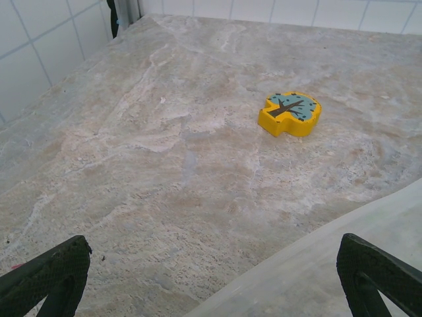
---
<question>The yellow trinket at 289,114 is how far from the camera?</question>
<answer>8.6 inches</answer>
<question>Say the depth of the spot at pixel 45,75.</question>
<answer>13.4 inches</answer>
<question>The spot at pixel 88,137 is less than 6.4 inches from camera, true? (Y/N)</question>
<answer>N</answer>
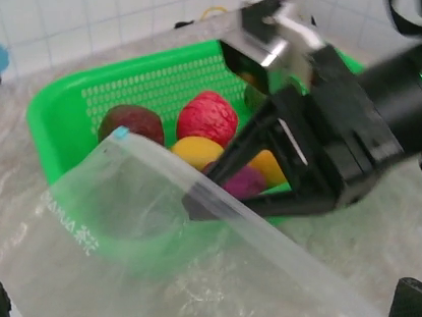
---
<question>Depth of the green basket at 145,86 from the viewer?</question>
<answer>19.3 inches</answer>
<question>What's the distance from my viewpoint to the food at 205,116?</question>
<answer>17.7 inches</answer>
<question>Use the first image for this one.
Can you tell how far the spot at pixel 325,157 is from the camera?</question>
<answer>8.0 inches</answer>
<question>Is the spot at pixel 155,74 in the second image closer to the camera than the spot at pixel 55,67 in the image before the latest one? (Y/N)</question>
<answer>N</answer>
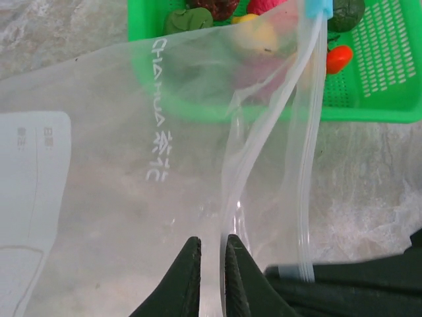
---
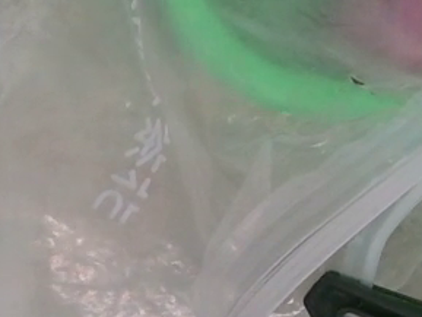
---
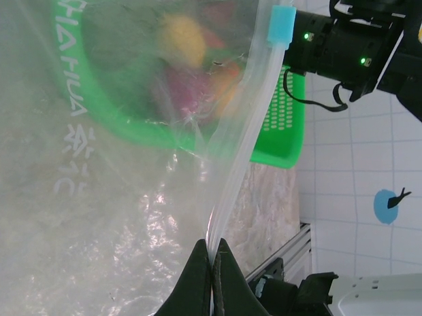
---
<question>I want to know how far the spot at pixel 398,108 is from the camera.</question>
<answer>24.1 inches</answer>
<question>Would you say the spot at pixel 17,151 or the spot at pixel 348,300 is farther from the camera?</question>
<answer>The spot at pixel 348,300</answer>
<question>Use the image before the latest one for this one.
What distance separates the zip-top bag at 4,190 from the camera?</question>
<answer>10.2 inches</answer>
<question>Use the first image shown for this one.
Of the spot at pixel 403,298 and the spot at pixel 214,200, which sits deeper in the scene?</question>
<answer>The spot at pixel 214,200</answer>
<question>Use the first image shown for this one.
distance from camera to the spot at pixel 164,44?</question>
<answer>14.4 inches</answer>
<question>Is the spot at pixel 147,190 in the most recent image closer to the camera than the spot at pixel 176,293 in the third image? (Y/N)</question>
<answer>N</answer>
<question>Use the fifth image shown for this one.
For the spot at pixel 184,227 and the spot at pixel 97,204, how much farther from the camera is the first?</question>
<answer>3.7 inches</answer>
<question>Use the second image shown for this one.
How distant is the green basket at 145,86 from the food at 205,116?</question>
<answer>3.7 inches</answer>
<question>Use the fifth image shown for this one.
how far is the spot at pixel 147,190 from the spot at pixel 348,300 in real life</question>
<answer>12.4 inches</answer>
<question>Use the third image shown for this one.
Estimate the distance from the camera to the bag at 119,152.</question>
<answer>11.8 inches</answer>
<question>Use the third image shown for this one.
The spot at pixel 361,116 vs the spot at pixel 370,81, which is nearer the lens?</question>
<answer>The spot at pixel 361,116</answer>
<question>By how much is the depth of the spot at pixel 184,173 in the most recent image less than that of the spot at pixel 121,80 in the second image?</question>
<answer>5.1 inches</answer>
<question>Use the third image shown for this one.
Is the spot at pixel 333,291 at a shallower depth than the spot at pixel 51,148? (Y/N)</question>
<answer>Y</answer>
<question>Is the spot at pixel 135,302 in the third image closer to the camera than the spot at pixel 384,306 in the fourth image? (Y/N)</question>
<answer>N</answer>
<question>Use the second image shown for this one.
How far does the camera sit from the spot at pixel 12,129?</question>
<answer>20.9 inches</answer>
